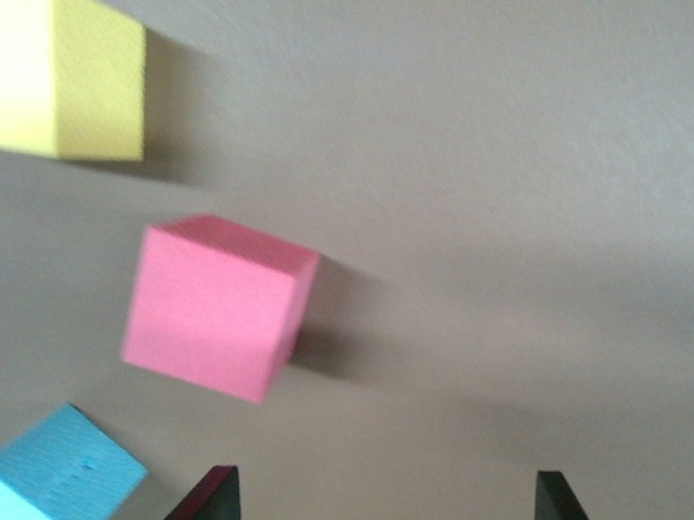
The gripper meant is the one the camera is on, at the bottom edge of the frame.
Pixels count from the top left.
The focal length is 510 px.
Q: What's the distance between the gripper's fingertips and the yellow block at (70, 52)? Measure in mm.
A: ~200mm
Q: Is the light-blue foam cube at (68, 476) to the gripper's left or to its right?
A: Left
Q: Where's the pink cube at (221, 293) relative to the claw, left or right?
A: Left
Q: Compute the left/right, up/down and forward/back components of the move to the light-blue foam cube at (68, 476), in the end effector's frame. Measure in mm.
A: Left: 166mm; down: 30mm; forward: 83mm
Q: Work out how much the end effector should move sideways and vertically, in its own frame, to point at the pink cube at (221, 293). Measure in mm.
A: Left: 69mm; up: 64mm
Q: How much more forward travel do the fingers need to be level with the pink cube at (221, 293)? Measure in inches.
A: ~1.7in
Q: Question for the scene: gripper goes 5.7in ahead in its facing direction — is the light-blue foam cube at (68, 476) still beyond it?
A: No
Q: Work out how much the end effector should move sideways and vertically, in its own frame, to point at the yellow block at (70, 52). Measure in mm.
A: Left: 121mm; up: 155mm
